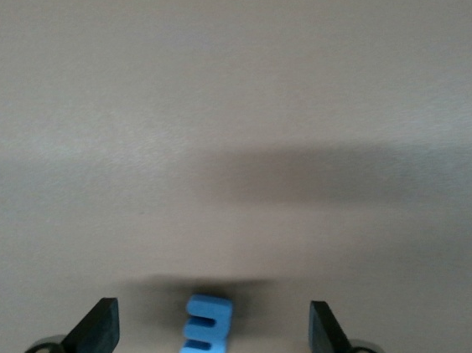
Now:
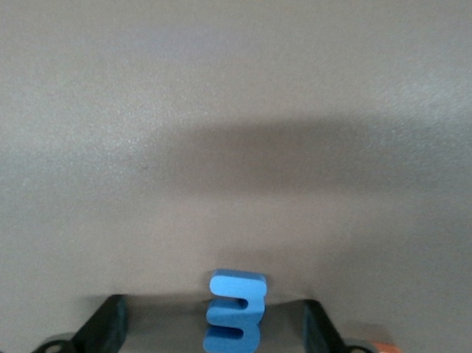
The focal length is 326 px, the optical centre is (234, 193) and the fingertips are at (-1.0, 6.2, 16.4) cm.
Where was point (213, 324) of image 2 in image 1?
[188, 338]
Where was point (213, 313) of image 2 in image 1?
[188, 329]
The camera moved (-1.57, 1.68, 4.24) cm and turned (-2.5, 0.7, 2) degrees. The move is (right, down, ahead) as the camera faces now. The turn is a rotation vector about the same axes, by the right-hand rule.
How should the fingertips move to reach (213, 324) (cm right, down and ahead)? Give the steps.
In image 1: (188, 338)
Lens distortion: small
Corrected for the turn = (188, 338) rotated by (2.5, -0.7, -2) degrees = (190, 323)
Shift in x = 190 − 213 = -23 px
Pixels from centre = 190 − 234 = -44 px
Depth = (focal length × move right − pixels from centre × move ahead) / shift = (326 × (-1.57) − (-44) × 4.24) / (-23) = (-511.82 − (-186.56)) / (-23) = -325.26 / (-23) = 14.1 cm
Right of the camera = (x − centre x) × depth / focal length = (213 − 234) × 14.1 / 326 = -0.9 cm
Down from the camera = (y − centre y) × depth / focal length = (324 − 193) × 14.1 / 326 = 5.7 cm
Offset = (right, down, depth) − fingertips = (-0.9, 5.7, 14.1) − (-1.0, 6.2, 16.4) = (0.1, -0.5, -2.3) cm
Between the fingers? yes
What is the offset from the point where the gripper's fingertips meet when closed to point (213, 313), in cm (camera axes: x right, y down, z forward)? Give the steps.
In image 1: (188, 329)
Lens distortion: small
Corrected for the turn = (188, 329) rotated by (2.5, -0.7, -2) degrees = (189, 314)
Shift in x = 189 − 213 = -24 px
Pixels from centre = 189 − 234 = -45 px
Depth = (focal length × move right − pixels from centre × move ahead) / shift = (326 × (-1.57) − (-45) × 4.24) / (-24) = (-511.82 − (-190.8)) / (-24) = -321.02 / (-24) = 13.4 cm
Right of the camera = (x − centre x) × depth / focal length = (213 − 234) × 13.4 / 326 = -0.9 cm
Down from the camera = (y − centre y) × depth / focal length = (313 − 193) × 13.4 / 326 = 4.9 cm
Offset = (right, down, depth) − fingertips = (-0.9, 4.9, 13.4) − (-1.0, 6.2, 16.4) = (0.1, -1.3, -3.0) cm
Between the fingers? maybe
